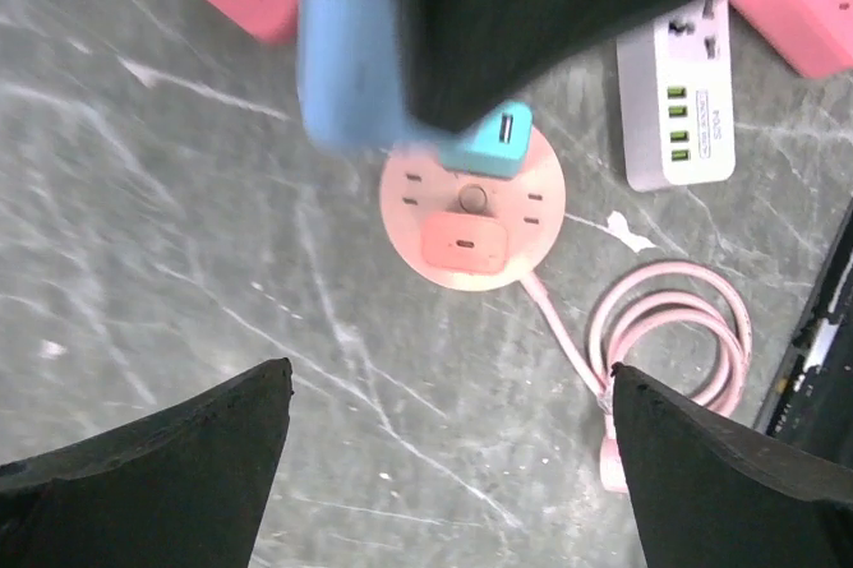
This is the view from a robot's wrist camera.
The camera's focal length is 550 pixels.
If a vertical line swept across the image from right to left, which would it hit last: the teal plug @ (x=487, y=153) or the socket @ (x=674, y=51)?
the teal plug

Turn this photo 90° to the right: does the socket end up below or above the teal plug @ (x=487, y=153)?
below

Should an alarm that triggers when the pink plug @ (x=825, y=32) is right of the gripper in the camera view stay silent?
no

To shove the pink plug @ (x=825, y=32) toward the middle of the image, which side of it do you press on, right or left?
right

